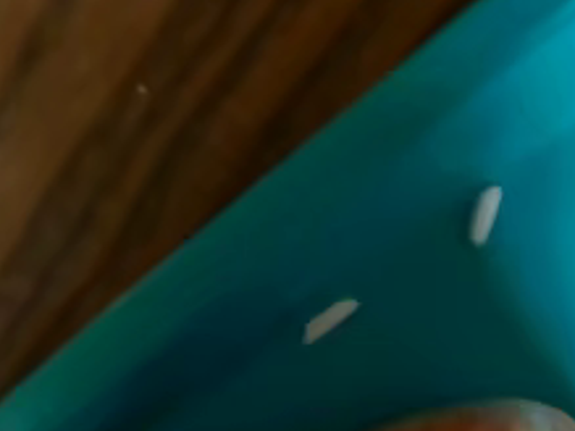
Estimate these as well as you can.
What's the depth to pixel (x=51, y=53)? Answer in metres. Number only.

0.085

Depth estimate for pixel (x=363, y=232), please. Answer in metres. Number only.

0.087

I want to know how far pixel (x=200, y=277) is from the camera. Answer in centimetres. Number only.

9.2

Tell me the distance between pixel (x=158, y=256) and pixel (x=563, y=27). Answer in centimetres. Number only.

4.7

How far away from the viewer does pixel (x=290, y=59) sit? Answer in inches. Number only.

3.2

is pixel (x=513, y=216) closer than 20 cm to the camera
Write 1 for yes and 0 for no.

1

